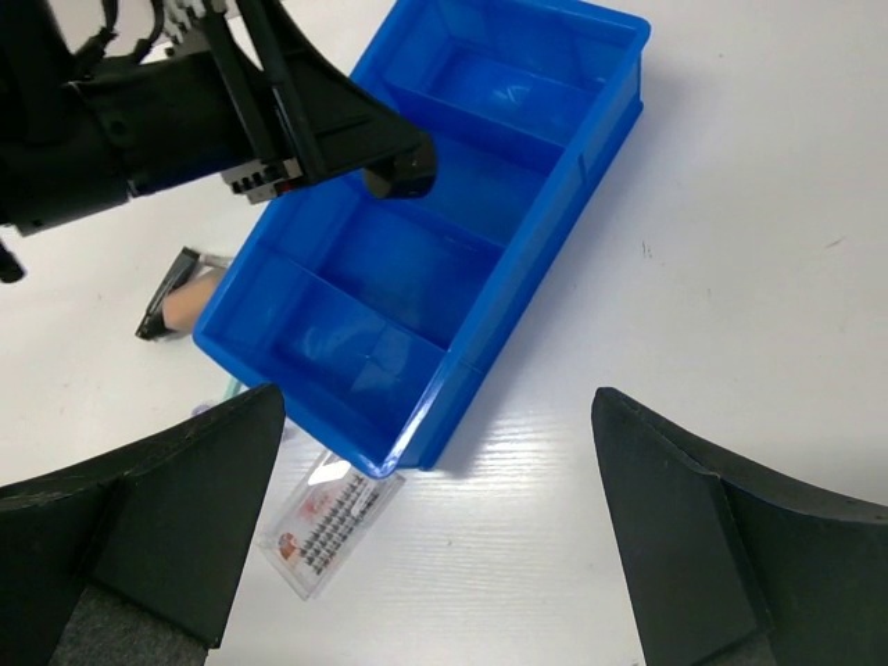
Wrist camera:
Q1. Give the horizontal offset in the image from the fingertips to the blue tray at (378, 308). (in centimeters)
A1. 6.1 cm left.

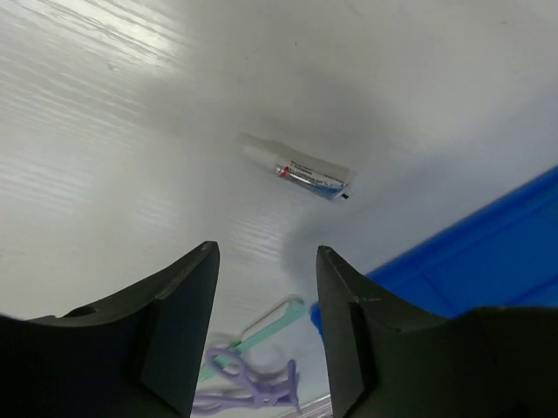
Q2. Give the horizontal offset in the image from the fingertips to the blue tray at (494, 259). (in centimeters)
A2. 13.9 cm right.

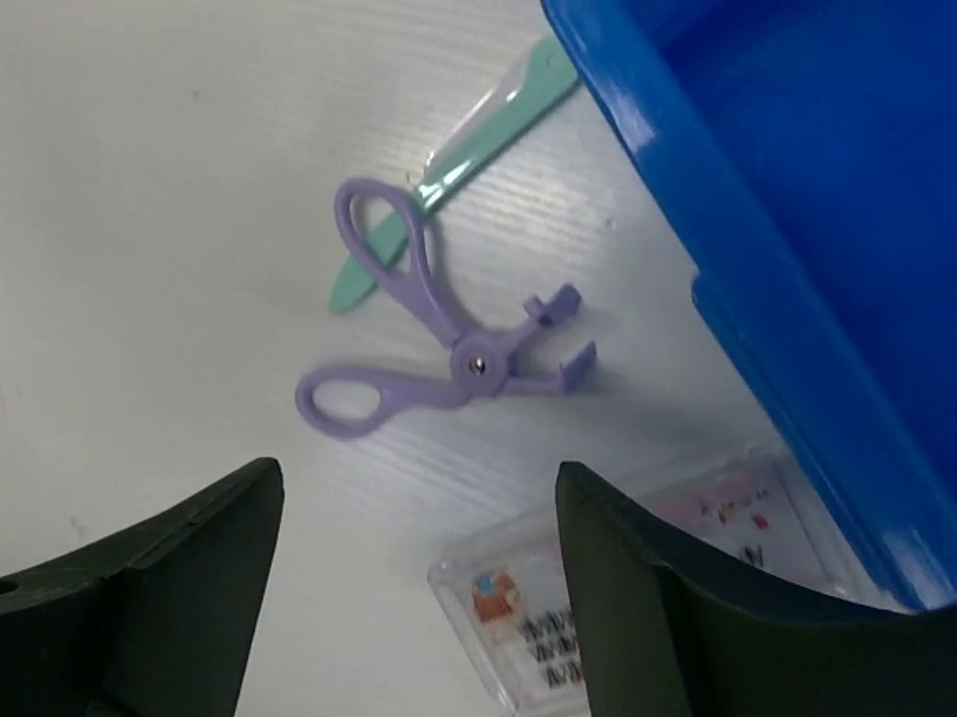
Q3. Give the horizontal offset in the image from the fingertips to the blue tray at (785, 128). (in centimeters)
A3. 9.3 cm right.

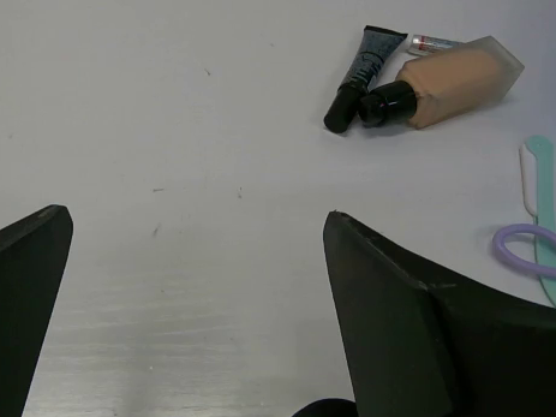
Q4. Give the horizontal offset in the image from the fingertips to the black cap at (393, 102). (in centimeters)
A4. 10.9 cm right.

